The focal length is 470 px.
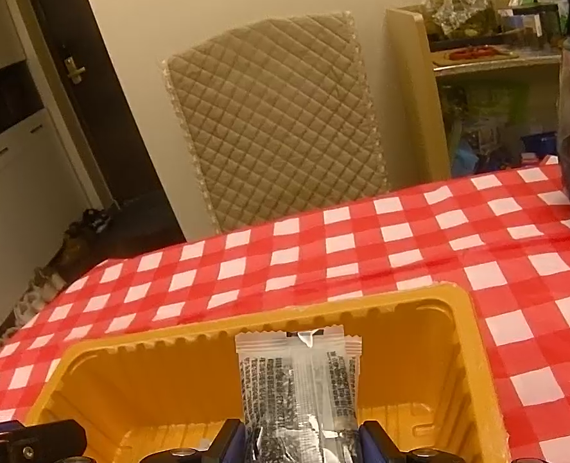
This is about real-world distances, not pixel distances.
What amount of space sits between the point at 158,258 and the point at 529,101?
1.10 m

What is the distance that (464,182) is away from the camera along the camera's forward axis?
495mm

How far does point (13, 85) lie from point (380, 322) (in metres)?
3.09

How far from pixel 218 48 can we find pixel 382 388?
3.017 ft

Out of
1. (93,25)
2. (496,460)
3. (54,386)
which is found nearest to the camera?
(496,460)

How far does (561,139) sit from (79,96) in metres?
3.15

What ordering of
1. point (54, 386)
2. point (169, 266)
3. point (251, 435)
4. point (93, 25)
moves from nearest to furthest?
point (251, 435) → point (54, 386) → point (169, 266) → point (93, 25)

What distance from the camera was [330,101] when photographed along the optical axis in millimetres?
1039

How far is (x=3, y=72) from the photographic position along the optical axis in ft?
8.24

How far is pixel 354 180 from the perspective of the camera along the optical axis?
1097 millimetres

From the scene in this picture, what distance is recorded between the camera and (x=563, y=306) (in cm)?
29.7

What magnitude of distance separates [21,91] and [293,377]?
317.9 centimetres

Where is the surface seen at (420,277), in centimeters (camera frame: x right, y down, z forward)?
(10.6, 3.5, 36.7)

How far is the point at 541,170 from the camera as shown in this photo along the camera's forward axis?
0.48m

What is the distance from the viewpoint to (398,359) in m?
0.26

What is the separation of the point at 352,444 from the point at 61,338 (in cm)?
42.7

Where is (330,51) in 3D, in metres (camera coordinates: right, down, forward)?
(0.094, -0.397, 0.999)

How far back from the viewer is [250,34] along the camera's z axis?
1.00 m

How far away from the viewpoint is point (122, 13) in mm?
1182

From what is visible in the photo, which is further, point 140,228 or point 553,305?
point 140,228

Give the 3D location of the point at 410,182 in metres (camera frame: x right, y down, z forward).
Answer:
(0.345, -0.142, 1.301)

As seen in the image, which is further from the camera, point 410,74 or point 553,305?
point 410,74

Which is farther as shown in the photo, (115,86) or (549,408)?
(115,86)
